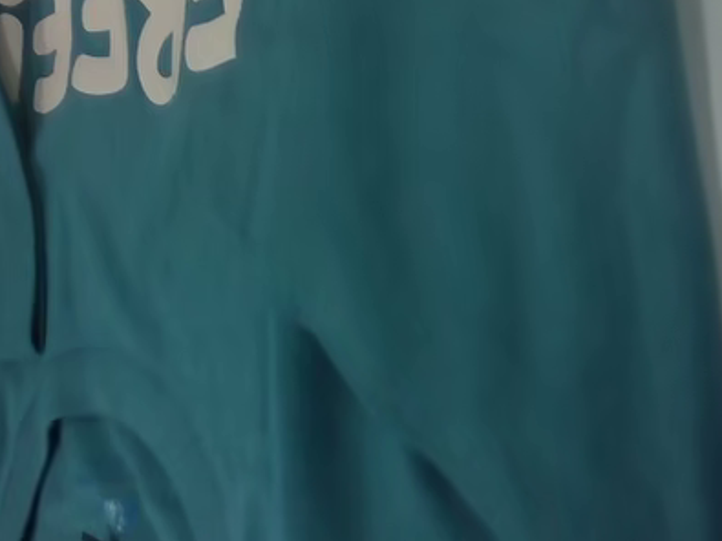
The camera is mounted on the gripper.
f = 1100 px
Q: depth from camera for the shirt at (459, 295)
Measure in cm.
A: 24.0 cm
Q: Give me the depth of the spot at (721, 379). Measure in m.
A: 0.206 m
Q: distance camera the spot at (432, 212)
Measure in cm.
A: 24.6 cm
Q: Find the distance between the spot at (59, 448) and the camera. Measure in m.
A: 0.408 m
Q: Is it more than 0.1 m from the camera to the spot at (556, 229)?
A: Yes
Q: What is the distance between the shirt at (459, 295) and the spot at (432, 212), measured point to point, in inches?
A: 0.8 in
